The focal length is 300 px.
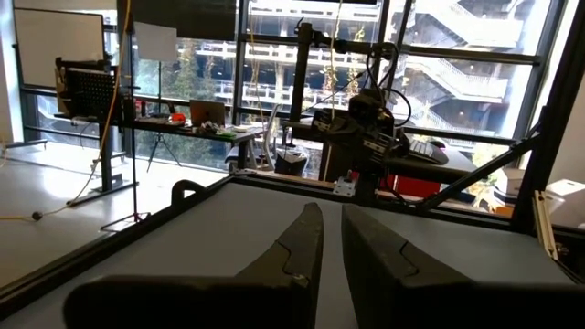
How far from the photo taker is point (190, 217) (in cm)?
58.3

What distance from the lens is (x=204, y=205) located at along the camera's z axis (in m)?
0.650

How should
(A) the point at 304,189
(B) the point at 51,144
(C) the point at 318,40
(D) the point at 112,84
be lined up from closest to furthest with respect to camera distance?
1. (A) the point at 304,189
2. (C) the point at 318,40
3. (D) the point at 112,84
4. (B) the point at 51,144

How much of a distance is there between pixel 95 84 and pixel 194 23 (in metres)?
1.485

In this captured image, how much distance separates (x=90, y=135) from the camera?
11.181ft

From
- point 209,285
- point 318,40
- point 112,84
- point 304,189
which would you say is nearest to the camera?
point 209,285

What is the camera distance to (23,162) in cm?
327.5

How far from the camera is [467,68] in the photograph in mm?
3004

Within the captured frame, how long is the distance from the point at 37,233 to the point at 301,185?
211.4 centimetres

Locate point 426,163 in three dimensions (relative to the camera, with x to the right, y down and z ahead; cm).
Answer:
(49.3, -1.6, 110.9)

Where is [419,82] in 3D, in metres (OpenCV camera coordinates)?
(1.311, -0.897, 3.121)

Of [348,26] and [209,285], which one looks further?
[348,26]

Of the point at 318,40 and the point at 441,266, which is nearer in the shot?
the point at 441,266

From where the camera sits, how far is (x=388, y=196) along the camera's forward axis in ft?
2.597

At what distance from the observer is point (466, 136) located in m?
3.135

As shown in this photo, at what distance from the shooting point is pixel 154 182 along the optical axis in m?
3.017

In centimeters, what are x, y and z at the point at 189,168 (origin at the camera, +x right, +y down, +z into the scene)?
(-128.1, 1.4, 359.0)

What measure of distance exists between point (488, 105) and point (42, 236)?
3991 mm

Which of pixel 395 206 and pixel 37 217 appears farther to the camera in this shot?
pixel 37 217

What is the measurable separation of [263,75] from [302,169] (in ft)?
3.808

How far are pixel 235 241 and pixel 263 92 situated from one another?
306.9 centimetres

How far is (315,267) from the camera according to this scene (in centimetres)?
7.3

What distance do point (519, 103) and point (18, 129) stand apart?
564.1 centimetres
